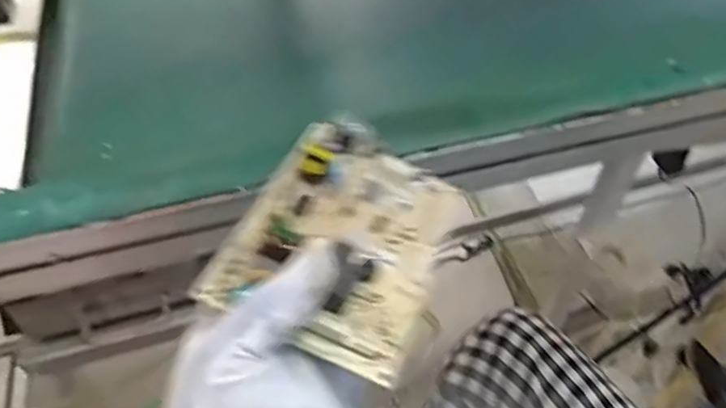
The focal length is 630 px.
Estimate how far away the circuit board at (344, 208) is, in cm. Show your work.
Edges: (384, 144), (291, 344)
Real size ≈ 12.0 cm
Size in pixels = sqrt((384 - 291)^2 + (344 - 144)^2) = 221 px
Distance from the camera = focal length * real size / size in pixels = 630 * 12.0 / 221 = 34.2 cm
